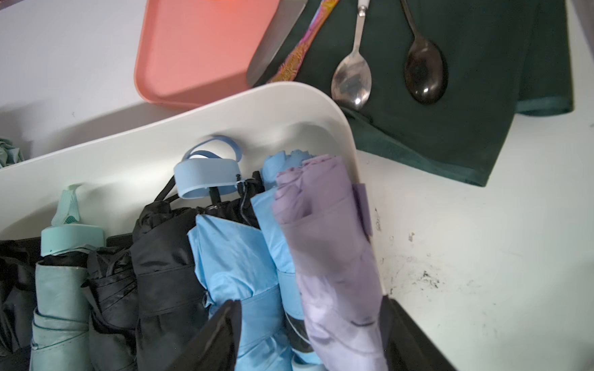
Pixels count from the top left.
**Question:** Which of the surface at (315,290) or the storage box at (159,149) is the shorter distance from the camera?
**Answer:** Pretty sure it's the surface at (315,290).

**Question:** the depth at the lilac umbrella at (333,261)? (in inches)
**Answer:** 4.8 in or so.

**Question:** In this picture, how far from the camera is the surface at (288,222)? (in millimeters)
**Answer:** 129 mm.

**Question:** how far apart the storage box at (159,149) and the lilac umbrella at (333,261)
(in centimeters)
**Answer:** Estimated: 18.9 cm.

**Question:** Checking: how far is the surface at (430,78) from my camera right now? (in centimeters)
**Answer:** 20.3 cm from the camera.

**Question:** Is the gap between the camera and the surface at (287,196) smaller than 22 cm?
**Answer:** Yep

